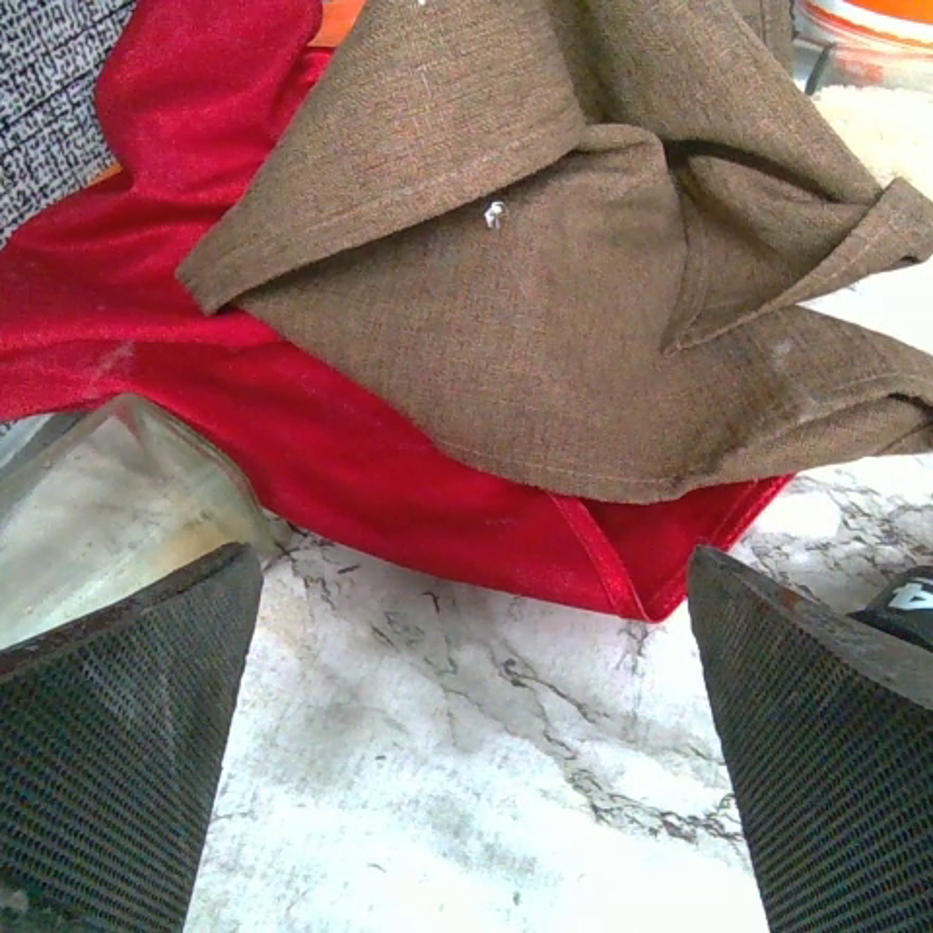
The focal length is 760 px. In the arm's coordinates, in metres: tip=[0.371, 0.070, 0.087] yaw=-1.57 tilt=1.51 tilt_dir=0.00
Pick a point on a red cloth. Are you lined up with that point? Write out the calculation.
Red cloth: at (78, 319)
Where the gripper would land if lowered vertically: (446, 705)
Error right in the image ≈ -0.124 m
Error up in the image ≈ 0.112 m
Image right, in the arm's axes = (cos(yaw), sin(yaw)) = (cos(-1.57), sin(-1.57)) = (0.001, -1.000)
Image up, in the arm's axes = (-sin(yaw), cos(yaw)) = (1.000, 0.001)
Move = error right × image right + error up × image up = -0.124 × (0.001, -1.000) + 0.112 × (1.000, 0.001) = (0.112, 0.124) m
New position = tip + move = (0.371, 0.070) + (0.112, 0.124) = (0.483, 0.194) m
Length of the move = √(0.112² + 0.124²) = 0.167 m
Lined up (within 0.02 m)? 0.167 ≥ 0.02, so no
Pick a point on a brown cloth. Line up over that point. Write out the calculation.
Brown cloth: at (545, 218)
Where the gripper would land if lowered vertically: (446, 705)
Error right in the image ≈ 0.027 m
Error up in the image ≈ 0.131 m
Image right, in the arm's axes = (cos(yaw), sin(yaw)) = (cos(-1.57), sin(-1.57)) = (0.001, -1.000)
Image up, in the arm's axes = (-sin(yaw), cos(yaw)) = (1.000, 0.001)
Move = error right × image right + error up × image up = 0.027 × (0.001, -1.000) + 0.131 × (1.000, 0.001) = (0.131, -0.027) m
New position = tip + move = (0.371, 0.070) + (0.131, -0.027) = (0.502, 0.043) m
Length of the move = √(0.131² + (-0.027)²) = 0.134 m
Lined up to begin with (within 0.02 m)? 0.134 ≥ 0.02, so no
